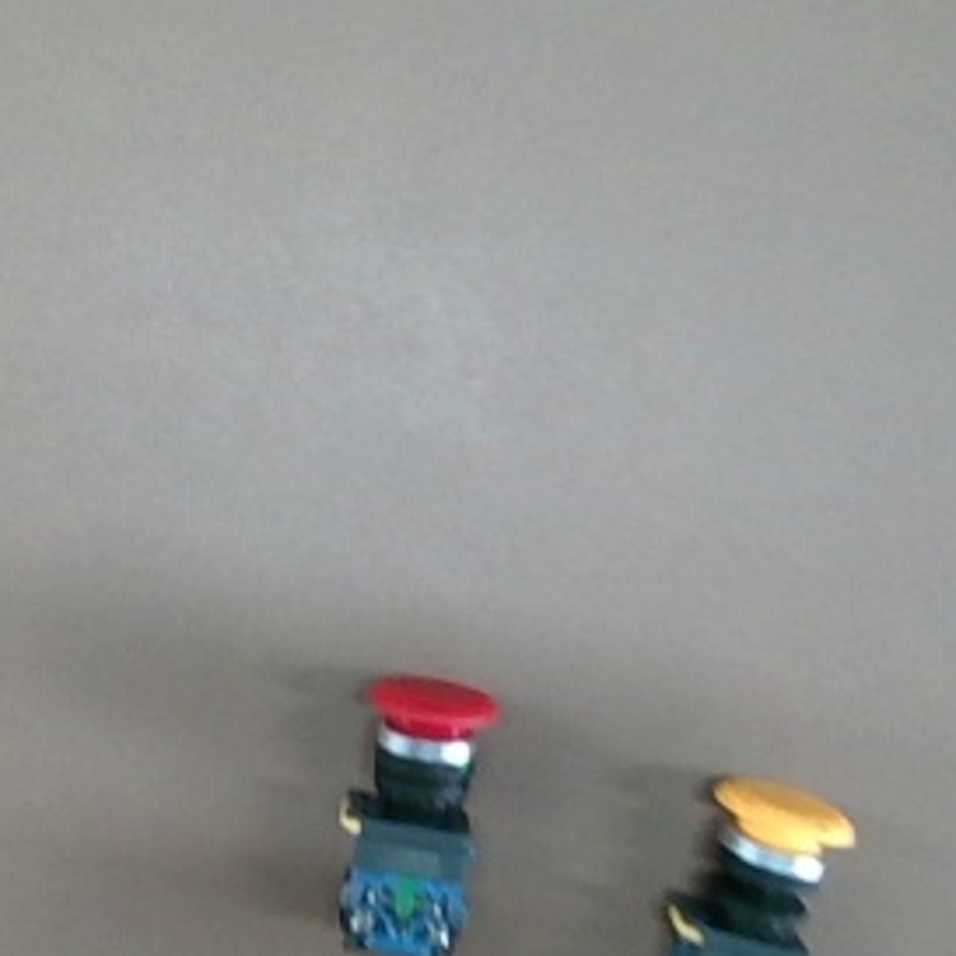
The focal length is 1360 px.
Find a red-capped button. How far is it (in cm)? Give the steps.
Position in the image: (421, 709)
Endpoints: (368, 698), (496, 719)
Apparent span = sqrt((496 - 368)^2 + (719 - 698)^2) = 130 px
Actual span ≈ 3.7 cm
Depth = focal length * actual span / apparent span = 1360 * 3.7 / 130 = 38.7 cm
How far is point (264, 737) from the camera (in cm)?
41.7
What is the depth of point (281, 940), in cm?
42.0
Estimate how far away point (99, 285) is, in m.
0.411
